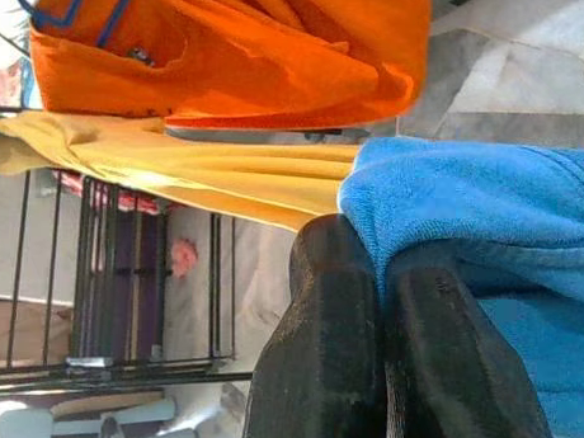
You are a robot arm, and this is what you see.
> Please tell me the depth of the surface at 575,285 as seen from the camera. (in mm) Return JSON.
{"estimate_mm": 105}
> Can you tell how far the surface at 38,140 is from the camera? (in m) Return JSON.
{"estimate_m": 0.516}
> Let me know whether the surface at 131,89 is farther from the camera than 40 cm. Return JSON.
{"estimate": true}
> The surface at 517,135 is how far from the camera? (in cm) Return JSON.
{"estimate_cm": 87.1}
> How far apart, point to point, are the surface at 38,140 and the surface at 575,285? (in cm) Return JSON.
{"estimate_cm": 52.2}
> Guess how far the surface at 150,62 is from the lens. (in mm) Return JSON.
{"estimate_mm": 695}
